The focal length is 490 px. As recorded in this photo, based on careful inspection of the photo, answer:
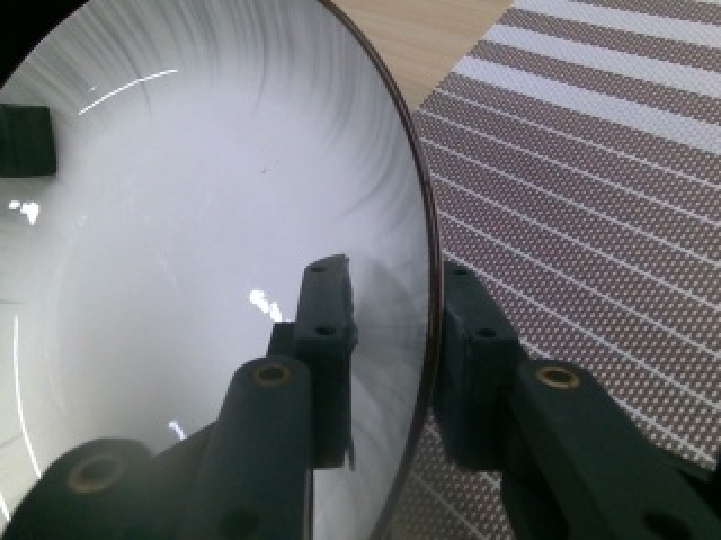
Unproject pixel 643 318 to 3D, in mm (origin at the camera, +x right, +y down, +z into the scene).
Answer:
(82, 14, 144)

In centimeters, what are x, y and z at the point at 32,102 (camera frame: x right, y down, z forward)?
(-11.3, -5.8, 16.3)

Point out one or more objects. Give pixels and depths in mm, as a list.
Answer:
- plate [145, 226]: 163 mm

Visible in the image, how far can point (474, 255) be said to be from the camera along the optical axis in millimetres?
171

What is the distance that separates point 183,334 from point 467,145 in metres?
0.129

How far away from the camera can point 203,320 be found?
0.504 feet

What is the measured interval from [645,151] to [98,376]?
204 mm

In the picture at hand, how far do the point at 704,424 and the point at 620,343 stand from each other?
0.027 meters

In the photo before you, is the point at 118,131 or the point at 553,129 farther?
the point at 553,129

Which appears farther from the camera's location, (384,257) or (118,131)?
(118,131)

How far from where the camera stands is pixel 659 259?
15.1 cm

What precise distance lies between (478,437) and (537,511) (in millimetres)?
14

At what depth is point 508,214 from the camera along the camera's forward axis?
0.574 ft

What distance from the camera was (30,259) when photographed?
0.171 meters

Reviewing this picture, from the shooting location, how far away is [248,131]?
140 millimetres

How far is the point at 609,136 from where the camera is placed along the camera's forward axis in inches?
7.01

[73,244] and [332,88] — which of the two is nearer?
[332,88]

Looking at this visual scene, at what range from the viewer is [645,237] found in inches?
6.15
